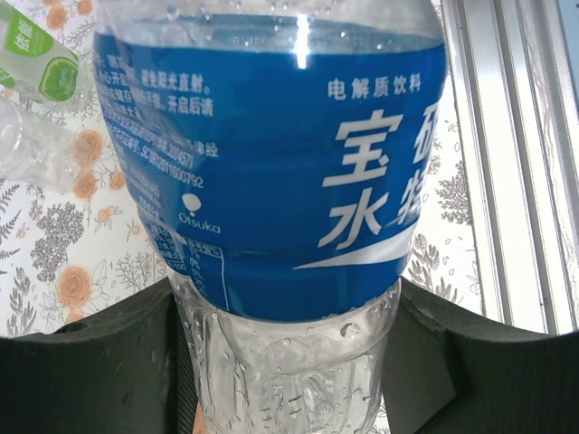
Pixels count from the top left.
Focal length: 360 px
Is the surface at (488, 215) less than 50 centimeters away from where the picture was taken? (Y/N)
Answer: Y.
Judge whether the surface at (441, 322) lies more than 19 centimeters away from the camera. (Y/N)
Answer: N.
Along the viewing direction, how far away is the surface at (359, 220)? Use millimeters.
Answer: Maybe 66 millimeters.
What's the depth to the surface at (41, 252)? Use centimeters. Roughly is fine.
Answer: Approximately 37 centimeters.
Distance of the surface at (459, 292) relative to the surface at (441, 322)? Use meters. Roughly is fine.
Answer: The distance is about 0.23 meters.
